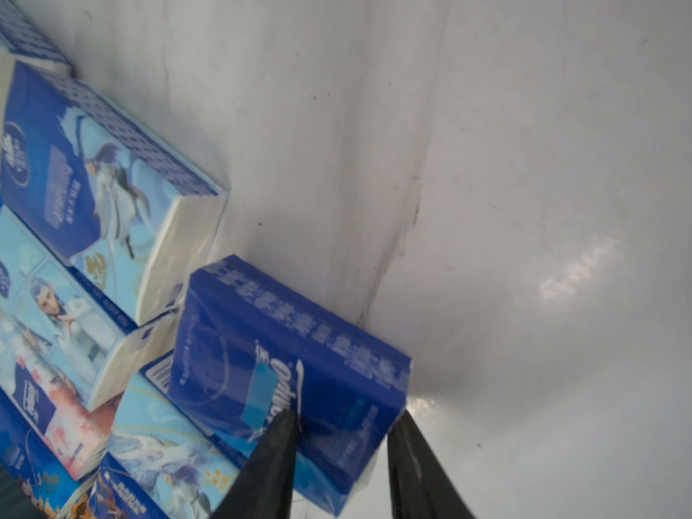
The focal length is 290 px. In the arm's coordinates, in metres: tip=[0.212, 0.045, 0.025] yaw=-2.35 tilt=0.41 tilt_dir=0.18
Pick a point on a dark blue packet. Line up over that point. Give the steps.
Dark blue packet: at (288, 359)
Going straight down, the gripper lands at: (342, 425)
Offset right in the image ≈ -0.013 m
Offset up in the image ≈ 0.026 m
Image right, in the arm's axes = (cos(yaw), sin(yaw)) = (cos(-2.35), sin(-2.35)) = (-0.703, -0.711)
Image up, in the arm's axes = (-sin(yaw), cos(yaw)) = (0.711, -0.703)
Move = offset right × image right + offset up × image up = -0.013 × (-0.703, -0.711) + 0.026 × (0.711, -0.703) = (0.028, -0.009) m
Target = tip + move = (0.212, 0.045) + (0.028, -0.009) = (0.240, 0.036) m
Length of the move = √(0.028² + (-0.009)²) = 0.029 m
Lined up already (within 0.02 m)? 0.029 ≥ 0.02, so no
